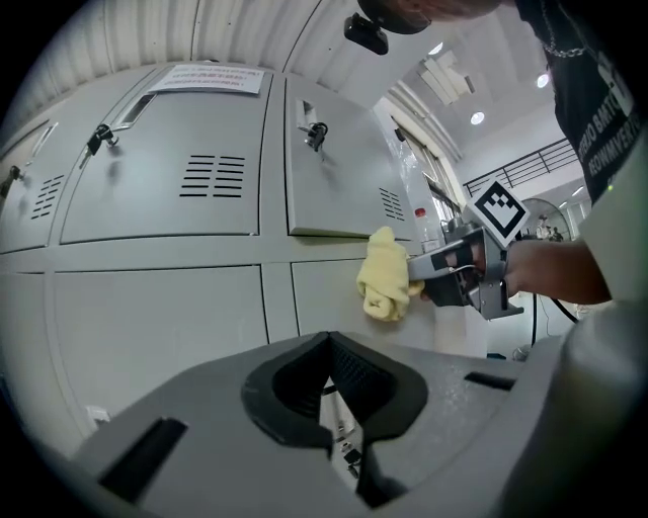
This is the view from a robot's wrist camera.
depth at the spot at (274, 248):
6 inches
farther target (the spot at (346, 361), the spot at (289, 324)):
The spot at (289, 324)
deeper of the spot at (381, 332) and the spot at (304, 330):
The spot at (381, 332)
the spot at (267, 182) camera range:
7 inches
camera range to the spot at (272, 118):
7 inches
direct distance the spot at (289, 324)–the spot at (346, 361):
3 inches
